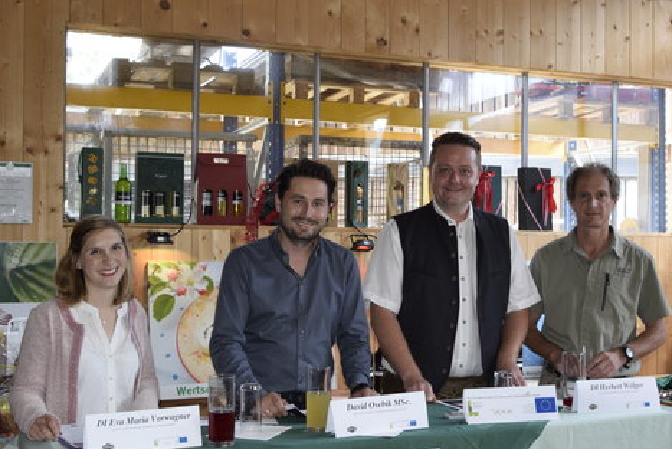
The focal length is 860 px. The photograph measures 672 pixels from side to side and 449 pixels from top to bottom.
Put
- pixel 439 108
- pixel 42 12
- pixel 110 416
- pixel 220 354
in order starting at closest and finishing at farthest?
pixel 110 416 < pixel 220 354 < pixel 42 12 < pixel 439 108

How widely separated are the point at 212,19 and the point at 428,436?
402 cm

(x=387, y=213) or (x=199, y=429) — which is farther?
(x=387, y=213)

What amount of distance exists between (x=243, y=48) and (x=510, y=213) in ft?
7.34

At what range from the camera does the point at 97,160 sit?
523 centimetres

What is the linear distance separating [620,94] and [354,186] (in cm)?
245

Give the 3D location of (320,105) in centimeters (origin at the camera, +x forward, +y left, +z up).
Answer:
(585, 11, 81)

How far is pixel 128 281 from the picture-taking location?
276cm

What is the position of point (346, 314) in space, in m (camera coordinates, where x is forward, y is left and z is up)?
(2.97, -0.04, -0.31)

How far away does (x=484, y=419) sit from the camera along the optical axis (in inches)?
87.9

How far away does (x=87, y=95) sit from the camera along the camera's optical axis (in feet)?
17.4

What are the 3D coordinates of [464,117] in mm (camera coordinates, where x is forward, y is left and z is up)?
(6251, -938, 785)

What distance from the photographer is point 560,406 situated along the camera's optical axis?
2.43 m

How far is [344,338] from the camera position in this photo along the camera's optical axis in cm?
297

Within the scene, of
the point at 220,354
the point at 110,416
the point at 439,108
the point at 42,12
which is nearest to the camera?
the point at 110,416

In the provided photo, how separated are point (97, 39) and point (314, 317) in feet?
10.6

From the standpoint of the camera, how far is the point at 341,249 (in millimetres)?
2995

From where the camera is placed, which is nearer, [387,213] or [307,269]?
[307,269]

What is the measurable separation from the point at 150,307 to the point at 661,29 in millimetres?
4512

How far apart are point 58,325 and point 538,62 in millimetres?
4710

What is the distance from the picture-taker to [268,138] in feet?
18.9

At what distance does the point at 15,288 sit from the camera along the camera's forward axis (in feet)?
16.7
